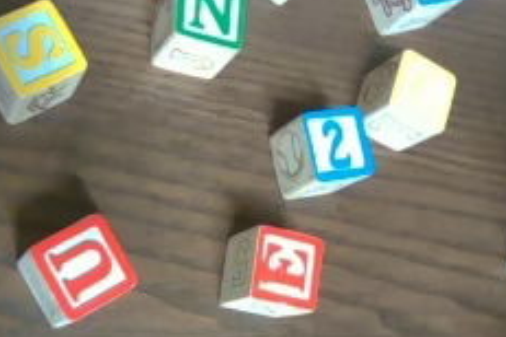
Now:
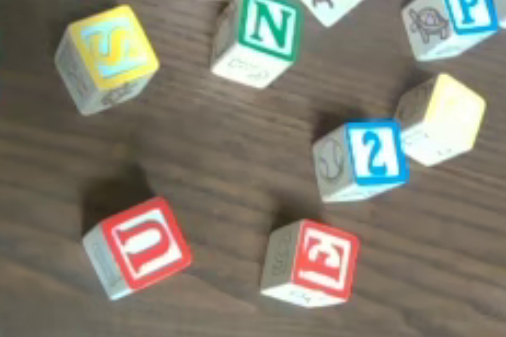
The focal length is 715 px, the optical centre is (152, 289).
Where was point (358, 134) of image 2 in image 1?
[317, 124]
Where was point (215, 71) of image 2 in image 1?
[157, 63]
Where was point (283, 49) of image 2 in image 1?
[228, 35]
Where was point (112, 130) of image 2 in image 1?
[45, 137]
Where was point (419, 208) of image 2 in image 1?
[391, 198]
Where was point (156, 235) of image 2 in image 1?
[95, 256]
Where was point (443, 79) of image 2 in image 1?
[408, 56]
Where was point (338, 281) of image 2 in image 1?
[303, 289]
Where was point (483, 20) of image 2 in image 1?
out of view
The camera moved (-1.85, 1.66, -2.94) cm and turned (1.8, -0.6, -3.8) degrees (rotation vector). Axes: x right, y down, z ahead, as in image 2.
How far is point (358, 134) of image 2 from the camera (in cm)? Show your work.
Same point in image 1: (317, 124)
Lens distortion: small
Without the rotation = (317, 124) rotated by (-1.8, 0.6, 3.8) degrees = (334, 159)
Shift in y = 159 − 134 = 25 px
Pixels from centre = 159 − 289 = -130 px
Depth = (focal length × move down − pixels from centre × move ahead) / shift = (715 × 1.66 − (-130) × (-2.94)) / 25 = (1186.9 − 382.2) / 25 = 804.7 / 25 = 32.2 cm
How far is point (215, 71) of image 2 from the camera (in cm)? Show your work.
Same point in image 1: (157, 63)
Lens distortion: small
Without the rotation = (157, 63) rotated by (-1.8, 0.6, 3.8) degrees = (178, 88)
Shift in x = 178 − 215 = -37 px
Pixels from centre = 178 − 152 = 26 px
Depth = (focal length × move right − pixels from centre × move ahead) / shift = (715 × (-1.85) − 26 × (-2.94)) / (-37) = (-1322.75 − (-76.44)) / (-37) = -1246.31 / (-37) = 33.7 cm
